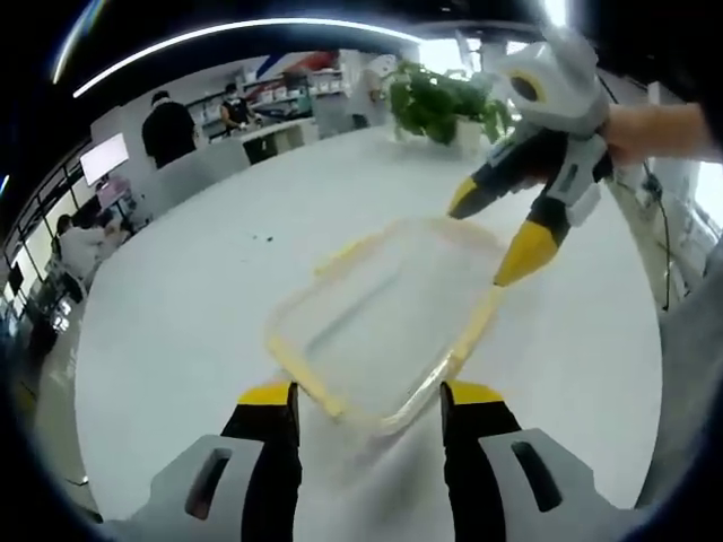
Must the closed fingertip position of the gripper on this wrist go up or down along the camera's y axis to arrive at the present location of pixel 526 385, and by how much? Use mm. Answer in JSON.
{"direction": "down", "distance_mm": 42}

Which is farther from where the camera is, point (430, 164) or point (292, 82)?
point (292, 82)

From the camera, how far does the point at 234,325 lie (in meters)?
0.222

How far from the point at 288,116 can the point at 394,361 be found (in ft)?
16.303

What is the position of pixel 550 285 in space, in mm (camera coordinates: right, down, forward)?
(213, 16, 220)

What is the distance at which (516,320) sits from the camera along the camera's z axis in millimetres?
195

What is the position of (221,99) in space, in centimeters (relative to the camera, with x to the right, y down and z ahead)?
(-264.6, -310.6, 286.5)

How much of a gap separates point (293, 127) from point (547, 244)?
10.523 feet

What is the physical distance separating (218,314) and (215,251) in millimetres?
156

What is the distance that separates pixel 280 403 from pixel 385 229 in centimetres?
27.5

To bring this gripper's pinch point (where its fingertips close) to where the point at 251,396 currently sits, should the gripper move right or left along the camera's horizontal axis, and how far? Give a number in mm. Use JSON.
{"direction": "left", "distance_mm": 46}

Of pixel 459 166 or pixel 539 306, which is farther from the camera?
pixel 459 166

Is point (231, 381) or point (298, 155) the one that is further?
point (298, 155)

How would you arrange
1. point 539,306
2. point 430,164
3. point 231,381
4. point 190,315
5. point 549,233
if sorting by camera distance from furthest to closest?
point 430,164 → point 190,315 → point 539,306 → point 231,381 → point 549,233

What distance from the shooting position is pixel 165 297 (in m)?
0.266

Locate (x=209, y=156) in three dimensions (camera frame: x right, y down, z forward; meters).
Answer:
(-0.578, -0.420, 0.655)

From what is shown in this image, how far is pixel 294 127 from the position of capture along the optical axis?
252.4cm

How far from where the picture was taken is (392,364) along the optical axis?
0.182 metres

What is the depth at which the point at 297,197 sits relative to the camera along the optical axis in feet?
1.494

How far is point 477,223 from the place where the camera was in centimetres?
32.5

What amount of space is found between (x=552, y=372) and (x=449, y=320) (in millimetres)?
113

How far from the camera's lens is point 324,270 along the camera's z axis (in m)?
0.273

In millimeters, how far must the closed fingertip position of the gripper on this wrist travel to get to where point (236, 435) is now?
79

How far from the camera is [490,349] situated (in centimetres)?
17.9

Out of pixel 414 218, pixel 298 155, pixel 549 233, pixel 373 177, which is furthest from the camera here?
pixel 298 155

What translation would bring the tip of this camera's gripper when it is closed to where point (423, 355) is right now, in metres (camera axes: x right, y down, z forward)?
(0.047, 0.018, 0.060)

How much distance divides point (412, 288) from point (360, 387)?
0.114 meters
